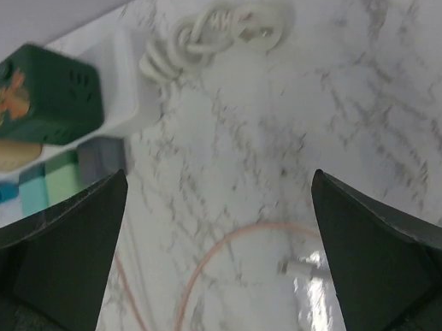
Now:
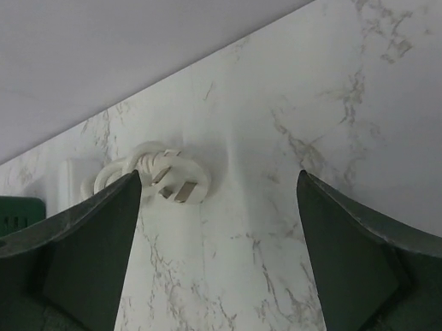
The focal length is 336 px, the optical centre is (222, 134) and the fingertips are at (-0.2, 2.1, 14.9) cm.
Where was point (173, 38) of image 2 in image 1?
out of view
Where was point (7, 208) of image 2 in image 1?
[70, 66]
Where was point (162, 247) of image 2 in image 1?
[226, 98]
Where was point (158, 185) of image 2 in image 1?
[237, 29]
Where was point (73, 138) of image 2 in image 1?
[108, 25]
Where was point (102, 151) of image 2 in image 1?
[147, 30]
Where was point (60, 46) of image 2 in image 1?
out of view
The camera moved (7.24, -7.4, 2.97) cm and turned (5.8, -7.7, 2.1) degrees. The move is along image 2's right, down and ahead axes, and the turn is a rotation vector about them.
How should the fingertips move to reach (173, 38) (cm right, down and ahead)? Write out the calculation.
Same point in image 1: out of view, so can't triangulate
Depth by eye ≈ 20.2 cm
Right of the camera = (x - centre x) · depth / focal length = (173 - 222) · 20.2 / 336 = -2.9 cm
Down from the camera = (y - centre y) · depth / focal length = (38 - 134) · 20.2 / 336 = -5.8 cm
Offset = (right, down, depth) - fingertips = (-2.9, -5.8, 20.2) - (-0.2, 2.1, 14.9) = (-2.7, -7.9, 5.3) cm
Between the fingers? no
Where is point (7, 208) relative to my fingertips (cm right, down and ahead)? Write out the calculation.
Same point in image 1: (70, 66)
Lens distortion: small
With the camera's turn undone = (70, 66) rotated by (-5.8, 7.7, -2.1) degrees = (122, 108)
Disparity in x = 122 - 7 = 115 px
Pixels from centre = 122 - 222 = -100 px
Depth = (focal length · move right - pixels from centre · move ahead) / disparity = (336 · 7.24 - (-100) · 2.97) / 115 = (2432.64 - (-297)) / 115 = 2729.64 / 115 = 23.7 cm
Right of the camera ≈ -15.4 cm
Down from the camera ≈ 5.3 cm
Offset = (right, down, depth) - fingertips = (-15.4, 5.3, 23.7) - (-0.2, 2.1, 14.9) = (-15.2, 3.2, 8.8) cm
Between the fingers? no
